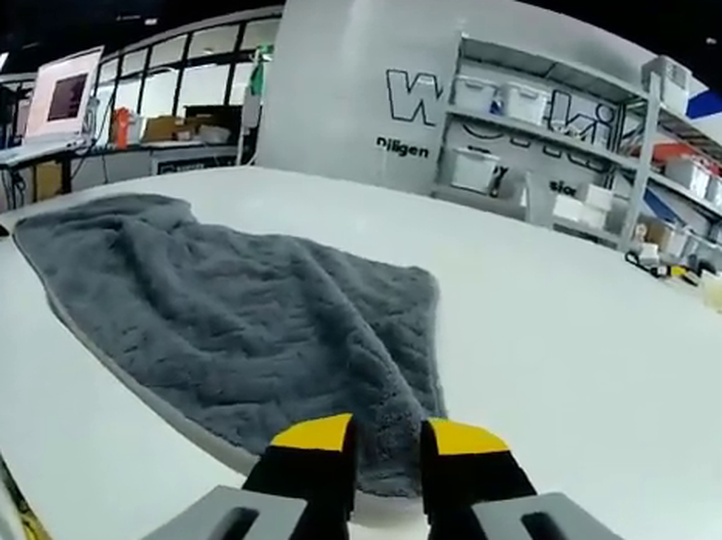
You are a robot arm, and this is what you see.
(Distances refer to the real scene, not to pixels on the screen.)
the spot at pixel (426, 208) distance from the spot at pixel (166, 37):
5.09 m
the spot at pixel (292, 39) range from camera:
2.46 m
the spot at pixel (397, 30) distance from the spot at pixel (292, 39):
0.99 m
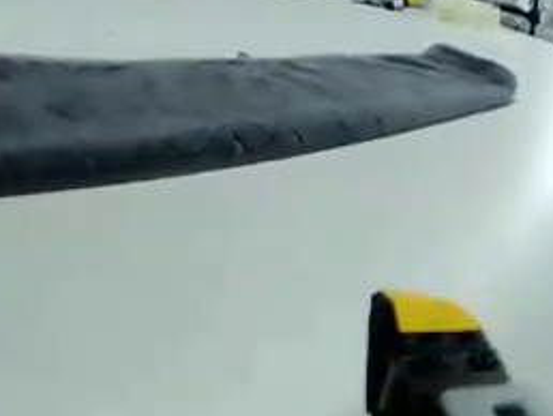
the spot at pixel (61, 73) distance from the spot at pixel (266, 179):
0.20 m
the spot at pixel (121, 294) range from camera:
0.18 m
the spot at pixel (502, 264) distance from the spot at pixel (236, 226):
0.16 m
